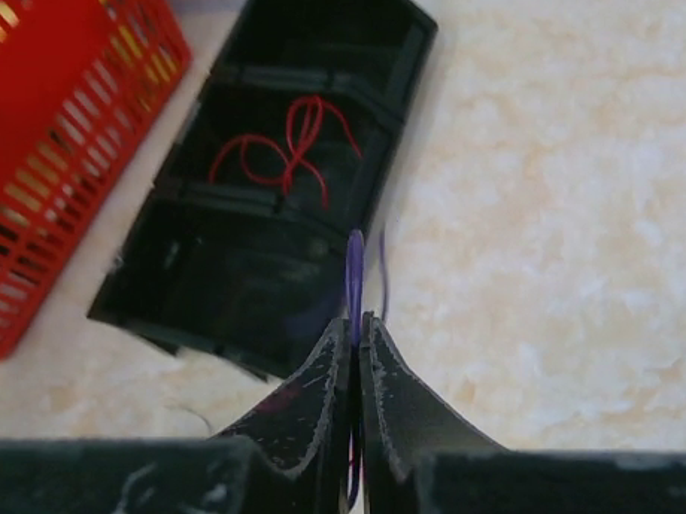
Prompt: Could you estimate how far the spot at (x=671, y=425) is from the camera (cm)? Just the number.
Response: 37.5

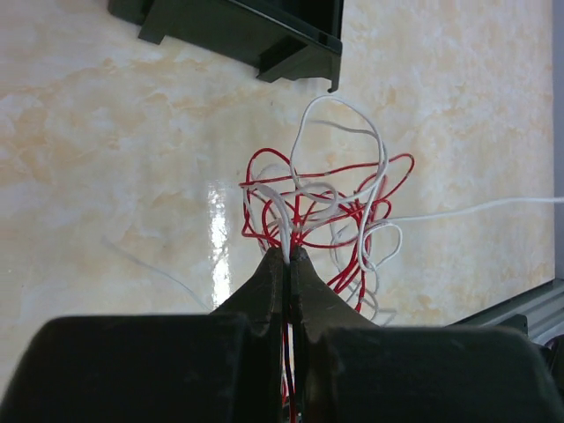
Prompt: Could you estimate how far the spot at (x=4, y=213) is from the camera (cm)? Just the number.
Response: 19.3

